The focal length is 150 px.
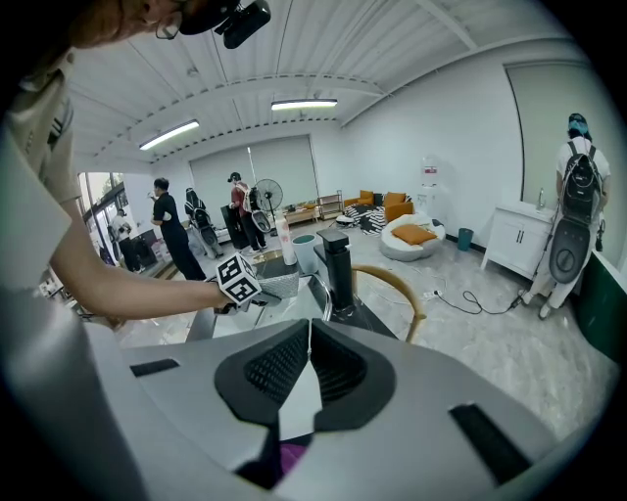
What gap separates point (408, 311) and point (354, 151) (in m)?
3.993

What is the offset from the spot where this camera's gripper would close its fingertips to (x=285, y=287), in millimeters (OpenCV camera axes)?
(-78, 61, 313)

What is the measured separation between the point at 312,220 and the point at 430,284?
3.547 metres

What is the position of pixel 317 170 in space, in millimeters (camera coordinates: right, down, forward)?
(92, -2210, 3944)

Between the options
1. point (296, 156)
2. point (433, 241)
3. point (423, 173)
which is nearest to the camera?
point (433, 241)

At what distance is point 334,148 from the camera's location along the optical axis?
379.1 centimetres

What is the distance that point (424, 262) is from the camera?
163.3 centimetres

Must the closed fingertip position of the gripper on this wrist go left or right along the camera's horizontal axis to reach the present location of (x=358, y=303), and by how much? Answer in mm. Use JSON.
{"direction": "right", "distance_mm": 116}

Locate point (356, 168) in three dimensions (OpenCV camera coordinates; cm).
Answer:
(114.0, -218.9, 372.1)

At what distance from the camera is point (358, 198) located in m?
3.808

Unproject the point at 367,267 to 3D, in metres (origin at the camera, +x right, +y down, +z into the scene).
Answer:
(0.236, 0.087, 0.635)

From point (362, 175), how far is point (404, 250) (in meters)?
2.738

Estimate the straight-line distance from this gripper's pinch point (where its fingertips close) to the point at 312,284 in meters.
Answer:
0.362

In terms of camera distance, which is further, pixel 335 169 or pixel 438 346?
pixel 335 169

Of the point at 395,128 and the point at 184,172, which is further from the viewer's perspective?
the point at 184,172

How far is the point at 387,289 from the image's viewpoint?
1413mm

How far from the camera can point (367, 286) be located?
1.520 metres

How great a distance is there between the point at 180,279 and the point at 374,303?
133.87 inches

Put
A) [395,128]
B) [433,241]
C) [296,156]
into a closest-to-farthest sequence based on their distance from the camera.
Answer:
[433,241] < [395,128] < [296,156]

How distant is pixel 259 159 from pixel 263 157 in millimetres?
133

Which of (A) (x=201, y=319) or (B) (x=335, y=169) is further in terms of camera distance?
(B) (x=335, y=169)

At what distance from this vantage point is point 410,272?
1533 millimetres

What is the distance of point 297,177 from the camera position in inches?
156.56

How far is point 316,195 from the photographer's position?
431.5cm

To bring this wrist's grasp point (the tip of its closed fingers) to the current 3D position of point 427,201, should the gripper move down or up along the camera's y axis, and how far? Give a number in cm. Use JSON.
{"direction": "up", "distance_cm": 76.2}

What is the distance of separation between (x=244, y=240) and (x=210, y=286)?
3571 millimetres

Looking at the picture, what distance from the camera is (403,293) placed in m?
0.474
